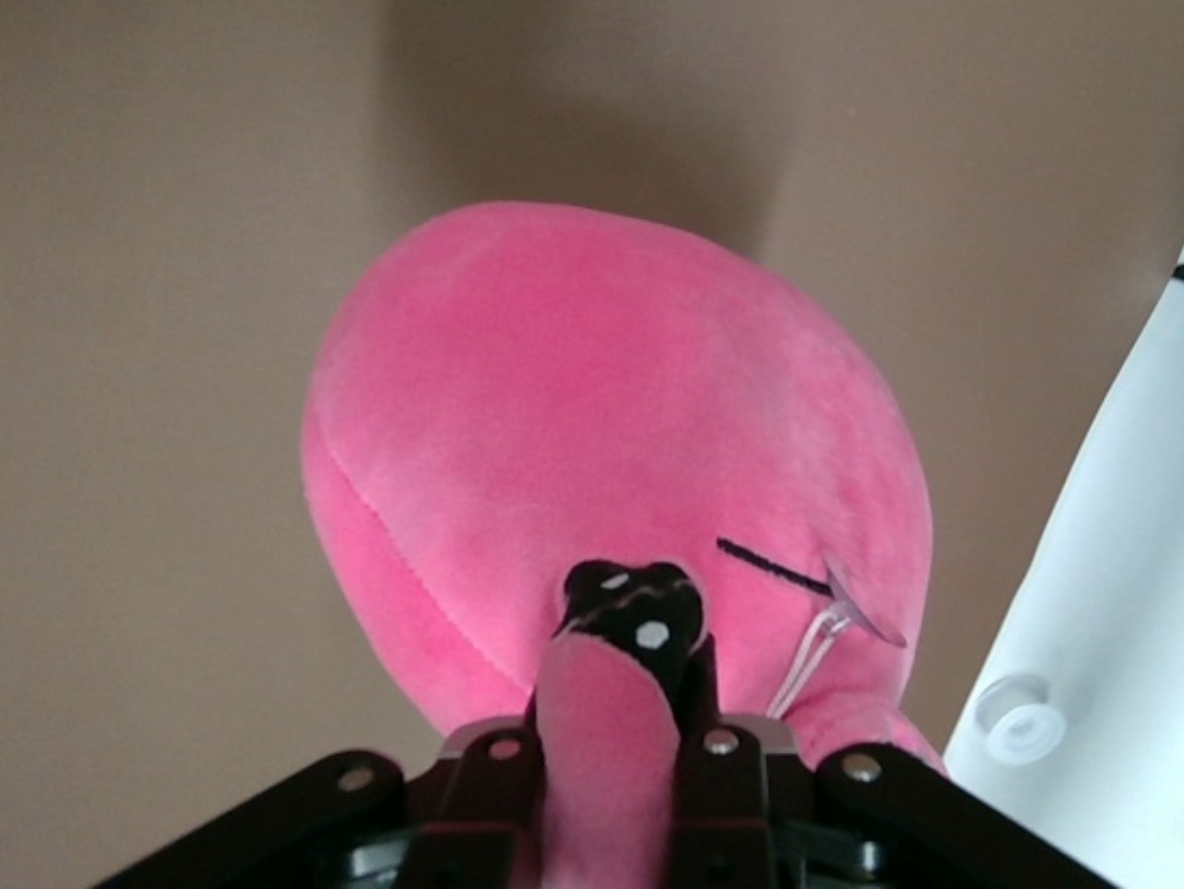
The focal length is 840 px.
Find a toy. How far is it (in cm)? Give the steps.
Location: (580, 416)
Endpoints: (365, 627), (894, 402)
Span in pixels = sqrt((894 - 365)^2 + (627 - 402)^2) = 575 px
Real span: about 14.0 cm
Depth = focal length * real span / span in pixels = 840 * 14.0 / 575 = 20.5 cm
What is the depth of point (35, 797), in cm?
50.8
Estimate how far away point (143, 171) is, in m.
0.391
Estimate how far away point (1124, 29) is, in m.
0.436
